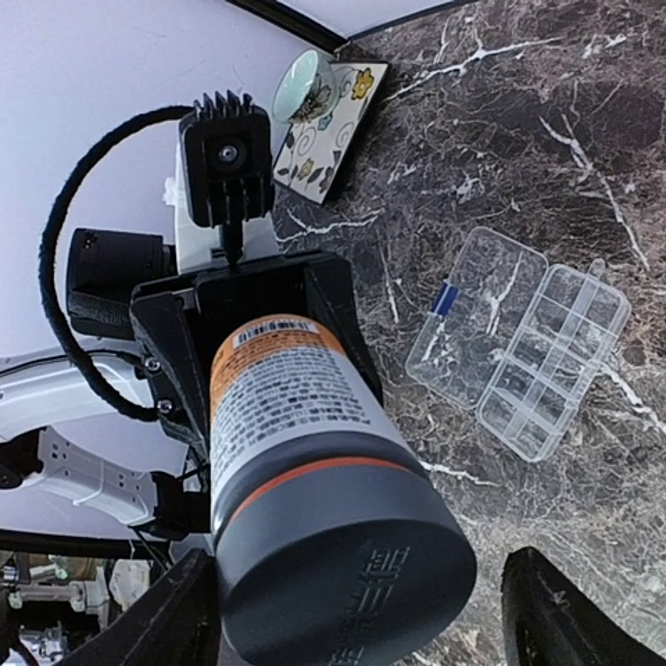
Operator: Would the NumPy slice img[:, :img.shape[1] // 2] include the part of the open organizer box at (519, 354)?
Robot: no
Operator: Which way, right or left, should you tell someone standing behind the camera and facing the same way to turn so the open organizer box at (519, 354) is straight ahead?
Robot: right
